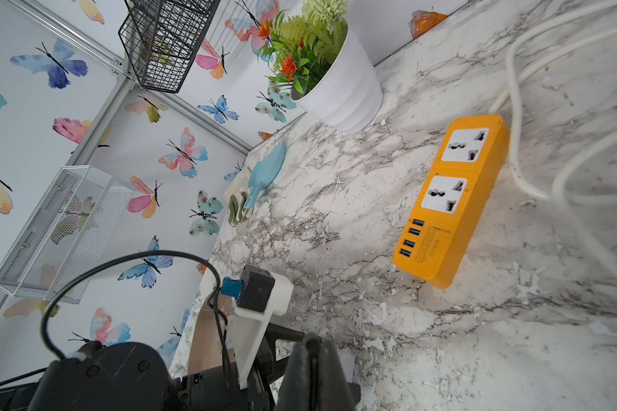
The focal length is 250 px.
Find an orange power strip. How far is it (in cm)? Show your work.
Location: (430, 249)
Endpoints: (418, 276), (489, 115)
Apparent size = sqrt((489 - 418)^2 + (276 - 115)^2) = 176 px
Real size: about 15.5 cm
Depth = focal length * real size / apparent size = 250 * 15.5 / 176 = 22.0 cm
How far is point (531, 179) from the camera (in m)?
0.212
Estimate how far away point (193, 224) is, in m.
0.807
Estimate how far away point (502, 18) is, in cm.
29.6
